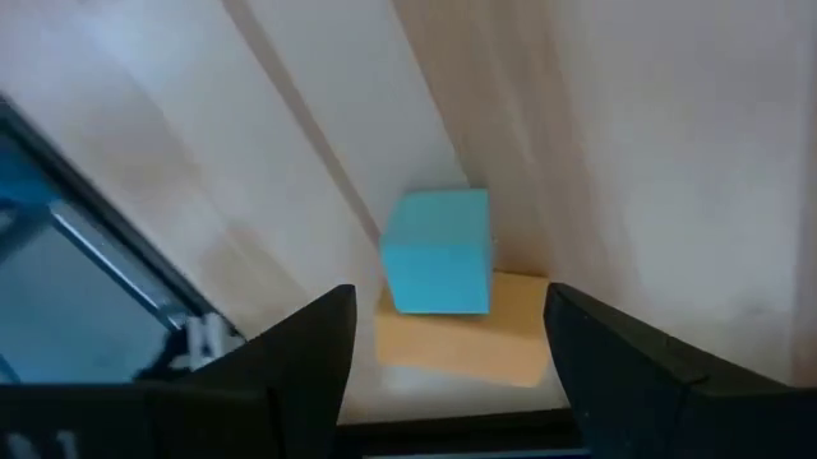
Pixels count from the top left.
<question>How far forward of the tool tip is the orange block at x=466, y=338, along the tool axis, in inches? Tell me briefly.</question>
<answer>Looks like 0.7 inches.</answer>
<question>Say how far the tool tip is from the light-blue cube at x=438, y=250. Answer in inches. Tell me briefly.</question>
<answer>0.6 inches in a straight line.</answer>
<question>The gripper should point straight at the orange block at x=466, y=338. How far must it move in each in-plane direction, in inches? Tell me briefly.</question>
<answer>Roughly 0.3 inches to the right and 1.0 inches down.</answer>
